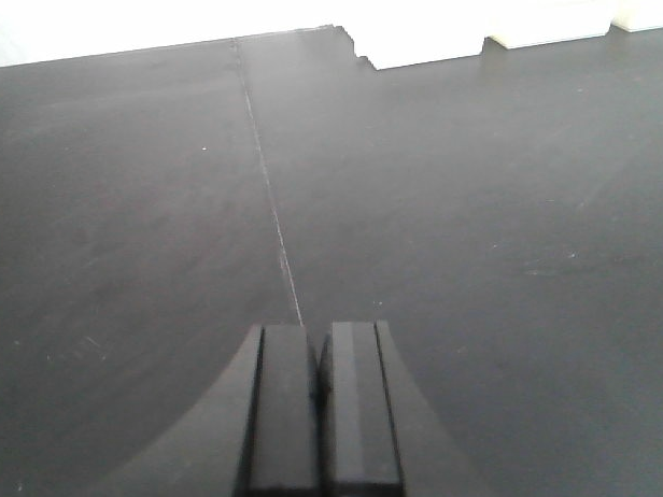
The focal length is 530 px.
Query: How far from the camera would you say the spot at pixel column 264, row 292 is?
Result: about 13.0 inches
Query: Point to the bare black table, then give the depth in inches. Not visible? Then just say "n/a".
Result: column 469, row 207, 15.3 inches
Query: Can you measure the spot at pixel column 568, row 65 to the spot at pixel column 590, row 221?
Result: about 11.4 inches
